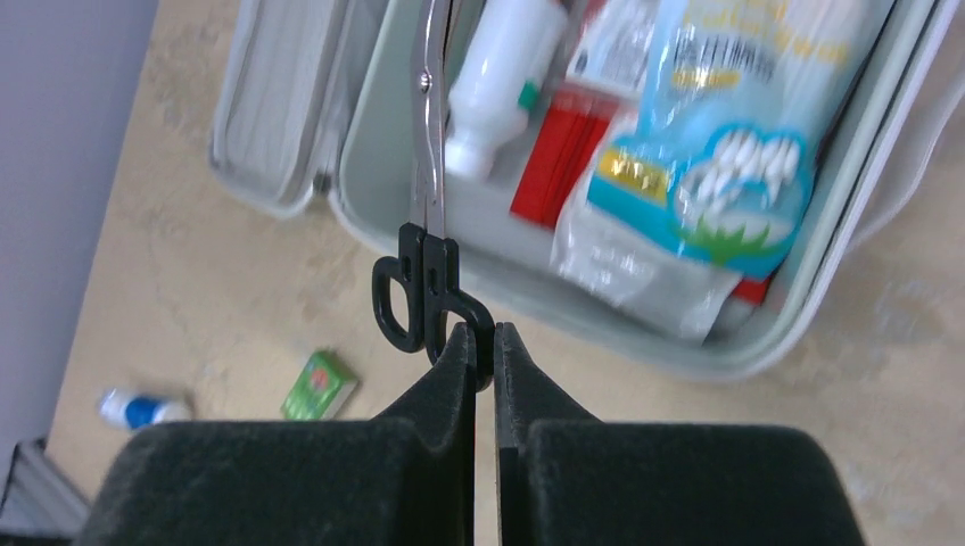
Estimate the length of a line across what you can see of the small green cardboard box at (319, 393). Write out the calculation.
Real size ≈ 3.6 cm
Endpoints: (298, 377), (339, 408)
Size in the image = √((339 - 298)² + (408 - 377)²) = 51 px
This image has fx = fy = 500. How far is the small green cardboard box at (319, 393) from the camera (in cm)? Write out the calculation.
Distance = focal length · real size / size in the image = 500 · 3.6 / 51 = 35.3 cm
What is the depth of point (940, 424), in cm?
21.8
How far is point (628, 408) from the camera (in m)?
0.273
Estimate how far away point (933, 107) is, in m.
0.169
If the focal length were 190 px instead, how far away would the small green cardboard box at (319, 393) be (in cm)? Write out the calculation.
Distance = focal length · real size / size in the image = 190 · 3.6 / 51 = 13.4 cm
